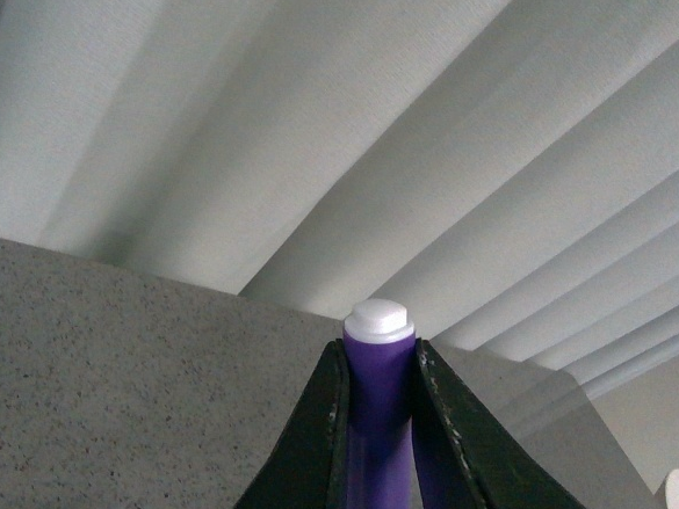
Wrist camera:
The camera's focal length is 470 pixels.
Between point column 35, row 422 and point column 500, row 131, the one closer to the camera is point column 35, row 422.
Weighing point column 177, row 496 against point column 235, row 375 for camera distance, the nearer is point column 177, row 496.
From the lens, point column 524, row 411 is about 26.7 in away.
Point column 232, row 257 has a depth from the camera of 15.5 in.
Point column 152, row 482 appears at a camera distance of 10.5 in.
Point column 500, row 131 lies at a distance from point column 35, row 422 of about 14.9 in.
